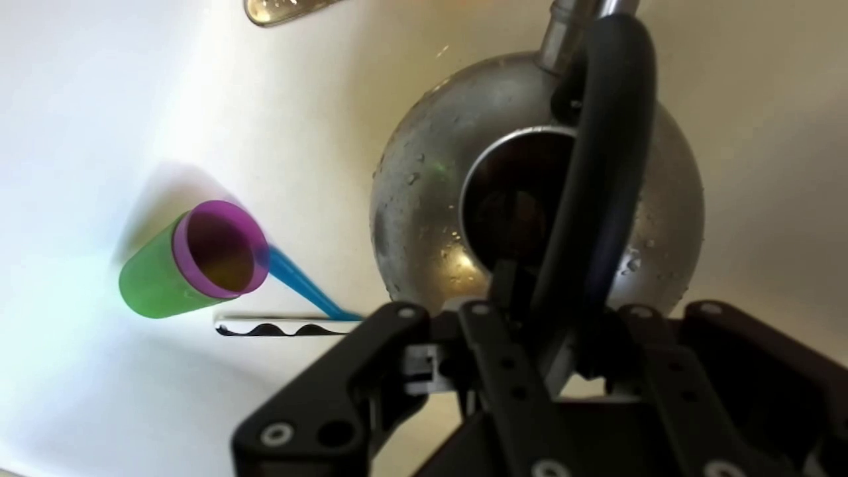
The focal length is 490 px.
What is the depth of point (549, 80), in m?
0.191
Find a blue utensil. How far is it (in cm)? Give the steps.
Position in the image: (301, 281)
Edges: (269, 257), (346, 320)
Size in the image = sqrt((346 - 269)**2 + (320 - 257)**2) = 99 px
Physical size ~ 9.0 cm
Depth = focal length * physical size / size in the image = 490 * 9.0 / 99 = 44.5 cm
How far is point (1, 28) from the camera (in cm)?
32.3
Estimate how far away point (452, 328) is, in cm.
11.9
